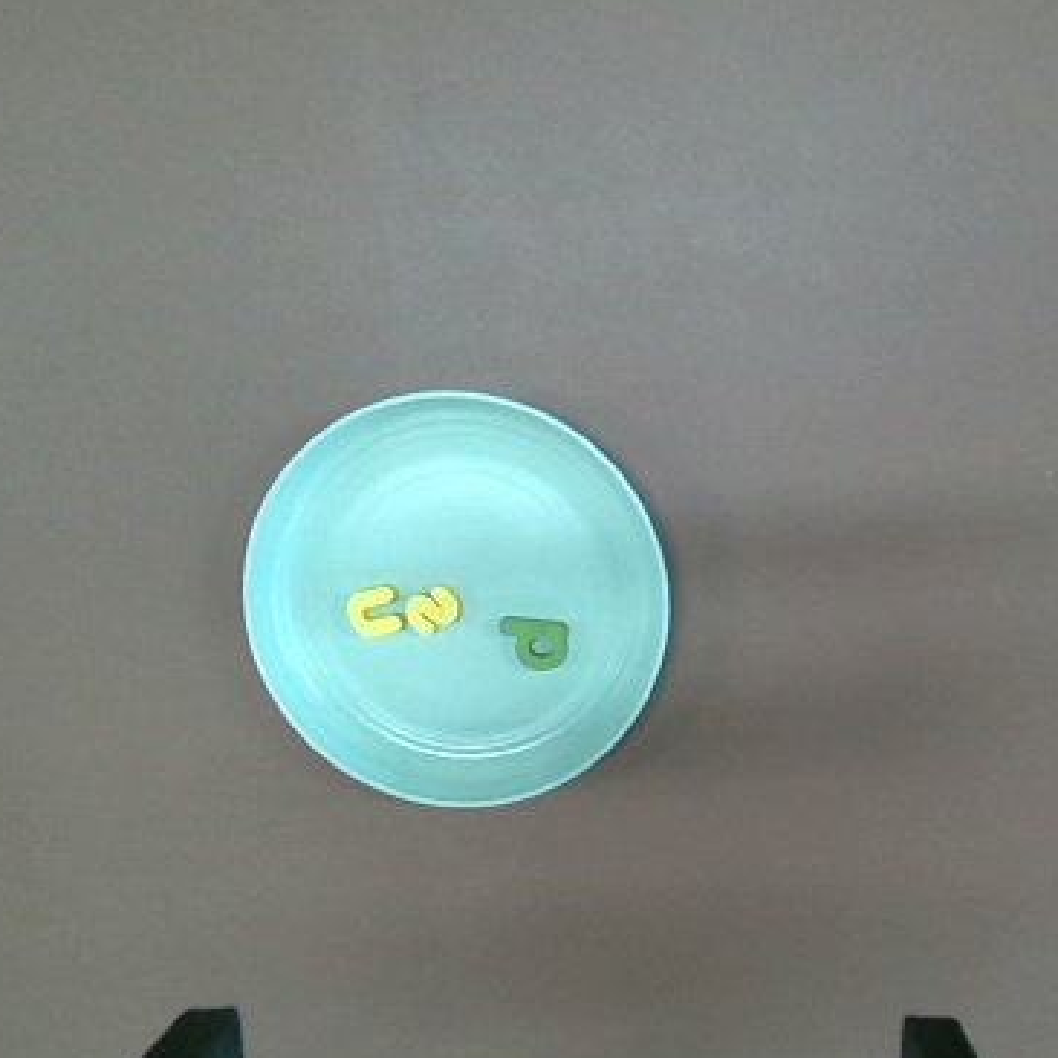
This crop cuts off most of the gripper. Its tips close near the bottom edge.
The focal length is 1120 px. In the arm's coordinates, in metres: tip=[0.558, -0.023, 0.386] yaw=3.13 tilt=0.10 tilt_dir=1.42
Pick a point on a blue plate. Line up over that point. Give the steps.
Blue plate: pixel (455, 568)
Where the gripper would land: (637, 594)
Gap right in the picture: about -0.087 m
Gap up in the picture: about 0.012 m
Picture right, in the arm's axes = (cos(yaw), sin(yaw)) = (cos(3.13), sin(3.13)) = (-1.000, 0.012)
Picture up, in the arm's axes = (-sin(yaw), cos(yaw)) = (-0.012, -1.000)
Move = gap right * picture right + gap up * picture up = -0.087 * (-1.000, 0.012) + 0.012 * (-0.012, -1.000) = (0.087, -0.013) m
Target = tip + move = (0.558, -0.023) + (0.087, -0.013) = (0.645, -0.036) m
Length of the move = sqrt(0.087^2 + (-0.013)^2) = 0.088 m
Lined up before the move (within 0.02 m)? 0.088 >= 0.02, so no
